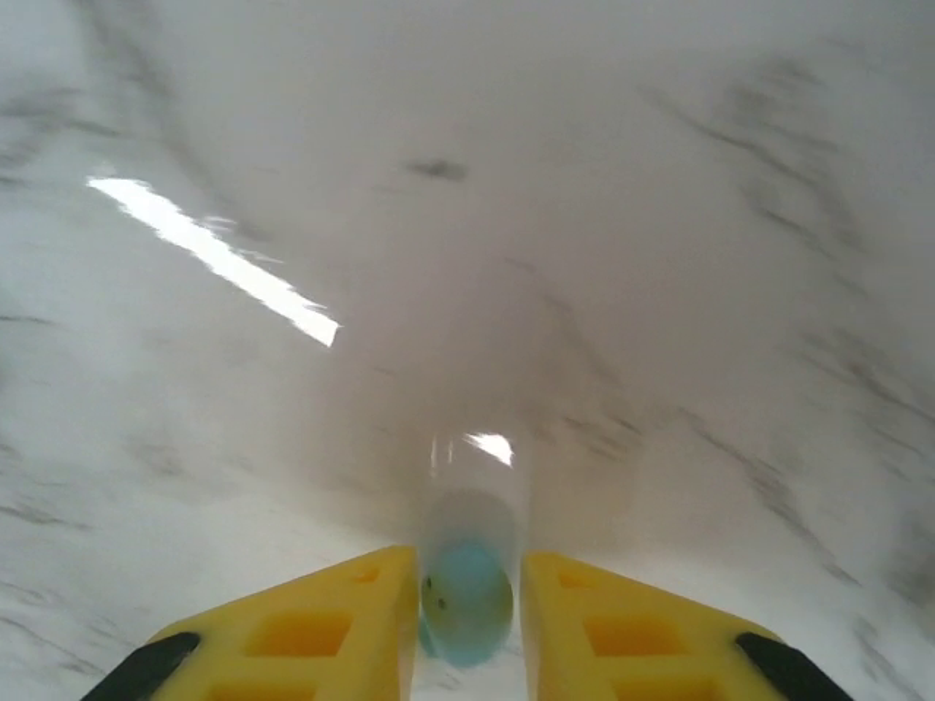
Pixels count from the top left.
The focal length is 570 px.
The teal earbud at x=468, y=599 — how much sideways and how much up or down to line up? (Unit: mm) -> left: 1, down: 3
